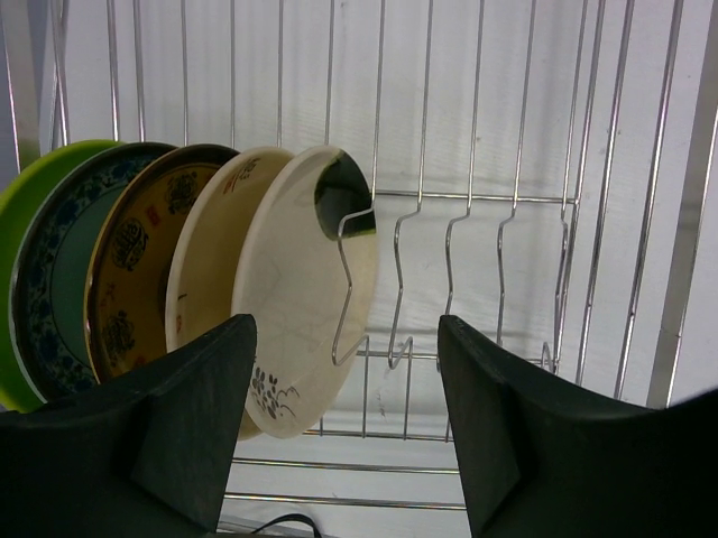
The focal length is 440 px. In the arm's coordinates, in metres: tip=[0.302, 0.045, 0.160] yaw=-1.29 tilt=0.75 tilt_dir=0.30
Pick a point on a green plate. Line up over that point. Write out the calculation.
Green plate: at (26, 193)
Where the gripper would land: (357, 273)
Gap right in the picture ≈ -0.120 m
Gap up in the picture ≈ 0.046 m
Picture right, in the arm's axes = (cos(yaw), sin(yaw)) = (cos(-1.29), sin(-1.29)) = (0.277, -0.961)
Picture up, in the arm's axes = (-sin(yaw), cos(yaw)) = (0.961, 0.277)
Move = gap right × picture right + gap up × picture up = -0.120 × (0.277, -0.961) + 0.046 × (0.961, 0.277) = (0.011, 0.128) m
New position = tip + move = (0.302, 0.045) + (0.011, 0.128) = (0.313, 0.173) m
Distance to move = √(0.011² + 0.128²) = 0.128 m
Already lined up (within 0.02 m)? 0.128 ≥ 0.02, so no
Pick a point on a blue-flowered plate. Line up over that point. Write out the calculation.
Blue-flowered plate: at (61, 235)
Where the gripper would land: (357, 273)
Gap right in the picture ≈ -0.114 m
Gap up in the picture ≈ 0.030 m
Picture right, in the arm's axes = (cos(yaw), sin(yaw)) = (cos(-1.29), sin(-1.29)) = (0.277, -0.961)
Picture up, in the arm's axes = (-sin(yaw), cos(yaw)) = (0.961, 0.277)
Move = gap right × picture right + gap up × picture up = -0.114 × (0.277, -0.961) + 0.030 × (0.961, 0.277) = (-0.003, 0.118) m
New position = tip + move = (0.302, 0.045) + (-0.003, 0.118) = (0.299, 0.163) m
Distance to move = √((-0.003)² + 0.118²) = 0.118 m
Already lined up (within 0.02 m)? 0.118 ≥ 0.02, so no
